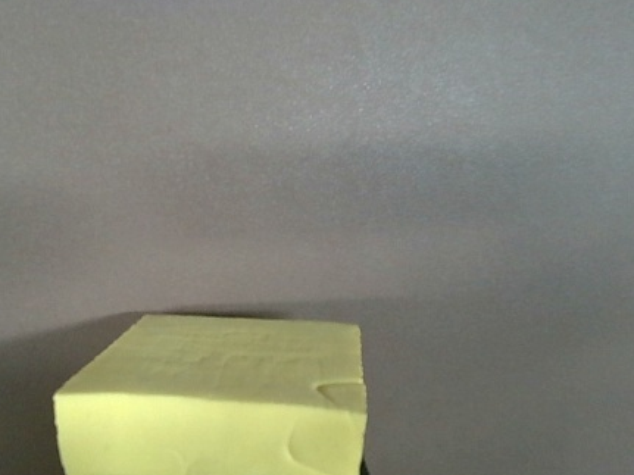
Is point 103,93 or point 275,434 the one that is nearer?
point 275,434

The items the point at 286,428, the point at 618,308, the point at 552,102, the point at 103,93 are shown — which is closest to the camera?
the point at 286,428

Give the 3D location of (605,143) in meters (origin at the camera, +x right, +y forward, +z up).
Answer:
(0.108, 0.227, 0.035)

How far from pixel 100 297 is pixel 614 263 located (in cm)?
19.6

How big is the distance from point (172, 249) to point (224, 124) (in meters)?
0.042

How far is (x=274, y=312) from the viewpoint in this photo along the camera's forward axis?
192mm

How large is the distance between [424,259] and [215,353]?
0.100m

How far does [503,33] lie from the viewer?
20.6 cm

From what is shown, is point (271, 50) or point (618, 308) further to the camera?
point (618, 308)

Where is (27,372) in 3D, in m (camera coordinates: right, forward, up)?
(-0.090, 0.167, -0.042)

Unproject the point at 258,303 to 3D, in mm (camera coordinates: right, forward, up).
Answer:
(-20, 189, -22)

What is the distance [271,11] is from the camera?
0.178 metres

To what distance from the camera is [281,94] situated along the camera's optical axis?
0.183m

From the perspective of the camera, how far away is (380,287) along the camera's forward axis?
8.01 inches

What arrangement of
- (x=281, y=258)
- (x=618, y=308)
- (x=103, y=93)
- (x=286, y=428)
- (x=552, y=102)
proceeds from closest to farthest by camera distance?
(x=286, y=428) → (x=103, y=93) → (x=281, y=258) → (x=552, y=102) → (x=618, y=308)

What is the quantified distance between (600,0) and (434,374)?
5.80 inches

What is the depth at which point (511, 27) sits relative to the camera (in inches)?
8.15

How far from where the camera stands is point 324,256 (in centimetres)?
19.5

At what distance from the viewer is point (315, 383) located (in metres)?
0.118

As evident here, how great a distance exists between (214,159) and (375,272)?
0.069m

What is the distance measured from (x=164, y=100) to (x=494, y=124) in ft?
0.379

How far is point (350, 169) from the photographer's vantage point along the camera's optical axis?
0.636ft

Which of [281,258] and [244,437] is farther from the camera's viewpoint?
[281,258]
